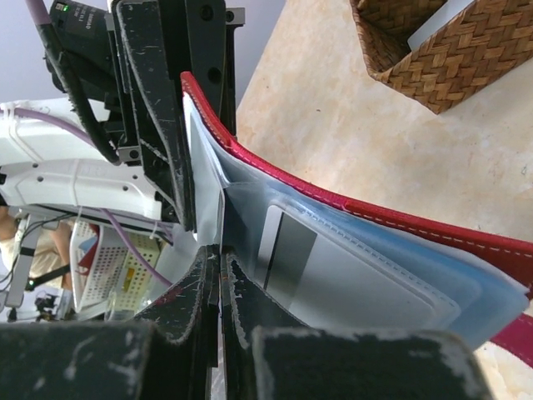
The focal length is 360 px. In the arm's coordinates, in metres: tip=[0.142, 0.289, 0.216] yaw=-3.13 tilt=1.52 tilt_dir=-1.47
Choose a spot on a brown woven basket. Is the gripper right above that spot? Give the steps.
Brown woven basket: at (502, 31)
Where the gripper would land: (497, 321)
Offset right in the picture ≈ 0.096 m
Offset up in the picture ≈ 0.156 m
Picture right, in the arm's axes = (cos(yaw), sin(yaw)) = (cos(-3.13), sin(-3.13)) = (-1.000, -0.012)
Picture up, in the arm's axes = (-sin(yaw), cos(yaw)) = (0.012, -1.000)
Move = offset right × picture right + offset up × picture up = 0.096 × (-1.000, -0.012) + 0.156 × (0.012, -1.000) = (-0.094, -0.157) m
Goal = tip + move = (0.142, 0.289) + (-0.094, -0.157) = (0.048, 0.132) m
Distance to move = √((-0.094)² + (-0.157)²) = 0.183 m
Lined up (within 0.02 m)? 0.183 ≥ 0.02, so no
